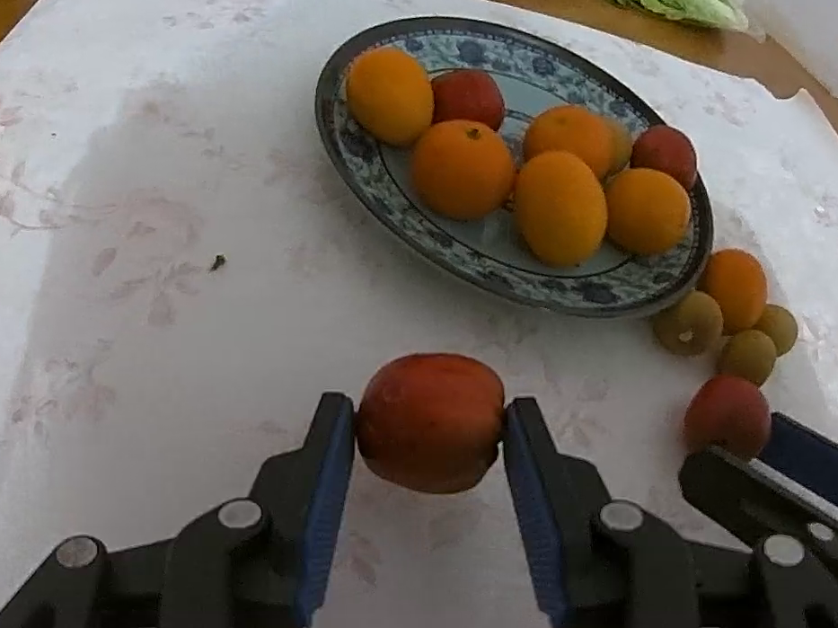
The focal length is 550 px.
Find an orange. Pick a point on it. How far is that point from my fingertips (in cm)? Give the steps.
Where the fingertips would meet: at (424, 414), depth ≈ 13.1 cm
Orange: at (463, 172), depth ≈ 17.7 cm
Forward = object depth - fingertip depth = 17.7 - 13.1 = 4.6 cm
Right of the fingertips ≈ 1.3 cm
Down from the fingertips ≈ -6.6 cm
Straight-line distance = √(forward² + right² + down²) = √(4.6² + 1.3² + (-6.6)²) = 8.1 cm
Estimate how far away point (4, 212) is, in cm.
15.0
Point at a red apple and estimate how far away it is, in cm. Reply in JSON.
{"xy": [469, 94], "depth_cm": 20.2}
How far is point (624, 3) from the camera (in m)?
0.423
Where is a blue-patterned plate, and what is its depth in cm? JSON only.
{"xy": [533, 70], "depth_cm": 27.0}
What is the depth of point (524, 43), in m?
0.271
